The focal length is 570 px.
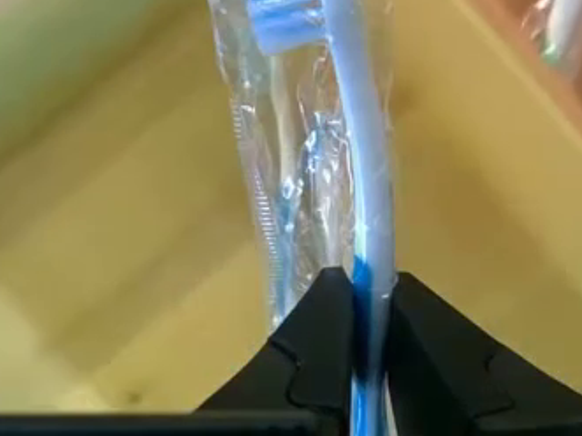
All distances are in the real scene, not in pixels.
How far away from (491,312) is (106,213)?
150 mm

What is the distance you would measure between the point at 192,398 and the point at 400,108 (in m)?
0.13

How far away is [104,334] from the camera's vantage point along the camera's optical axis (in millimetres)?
212

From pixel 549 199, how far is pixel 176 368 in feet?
0.48

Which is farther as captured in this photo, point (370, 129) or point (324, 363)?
point (370, 129)

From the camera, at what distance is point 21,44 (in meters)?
0.17

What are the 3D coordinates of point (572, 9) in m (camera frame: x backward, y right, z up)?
(-0.207, 0.106, 0.078)

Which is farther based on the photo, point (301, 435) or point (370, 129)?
point (370, 129)

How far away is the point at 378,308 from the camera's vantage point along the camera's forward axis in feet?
0.30

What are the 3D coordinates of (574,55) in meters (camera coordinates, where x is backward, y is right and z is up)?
(-0.211, 0.108, 0.062)

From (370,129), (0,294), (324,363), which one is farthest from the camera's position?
(0,294)

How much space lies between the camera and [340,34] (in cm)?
8.8

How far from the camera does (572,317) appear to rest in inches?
8.59

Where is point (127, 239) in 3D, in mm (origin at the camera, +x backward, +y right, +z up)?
(-212, -60, -8)

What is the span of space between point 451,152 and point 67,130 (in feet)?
0.47

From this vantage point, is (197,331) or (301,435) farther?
(197,331)

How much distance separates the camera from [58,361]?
0.21 metres

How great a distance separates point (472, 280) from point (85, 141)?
0.504 feet

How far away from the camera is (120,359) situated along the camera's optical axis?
21.3 centimetres

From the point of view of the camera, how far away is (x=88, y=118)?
20.8 centimetres

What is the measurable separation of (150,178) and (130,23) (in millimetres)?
55

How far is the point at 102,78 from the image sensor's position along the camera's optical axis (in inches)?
8.05

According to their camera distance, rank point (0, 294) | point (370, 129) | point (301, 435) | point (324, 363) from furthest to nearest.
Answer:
point (0, 294), point (370, 129), point (324, 363), point (301, 435)
